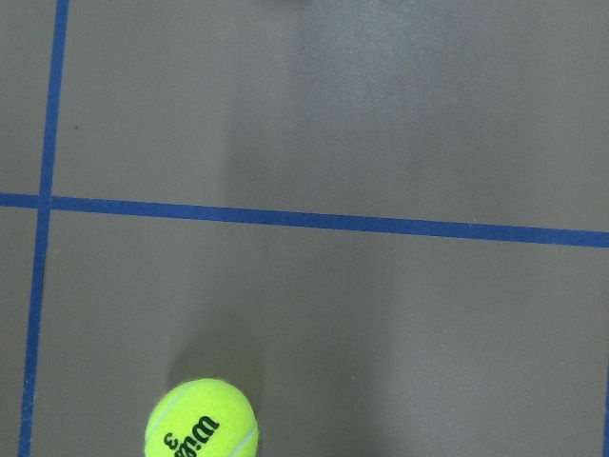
**Question:** Quick check: how far is pixel (488, 246) from pixel (195, 74)?
Options: 23.7 centimeters | 14.6 centimeters | 5.5 centimeters | 8.9 centimeters
**Answer:** 23.7 centimeters

**Question:** Quick check: how far is pixel (553, 103) from pixel (413, 121)?
Options: 6.4 centimeters | 9.1 centimeters
**Answer:** 9.1 centimeters

**Question:** Quick check: how far is pixel (116, 182) from pixel (62, 125)?
Options: 6.2 centimeters | 9.0 centimeters | 13.1 centimeters
**Answer:** 6.2 centimeters

**Question:** How far is pixel (413, 121) from me, looking through this camera?
Options: 29.9 centimeters | 16.2 centimeters
**Answer:** 29.9 centimeters

**Question:** How far away from the viewer does pixel (488, 246) sit?
Options: 15.7 centimeters | 8.4 centimeters | 54.4 centimeters | 29.2 centimeters
**Answer:** 29.2 centimeters

**Question:** Depth to pixel (116, 182), please.
Options: 21.6 centimeters | 32.3 centimeters
**Answer:** 32.3 centimeters

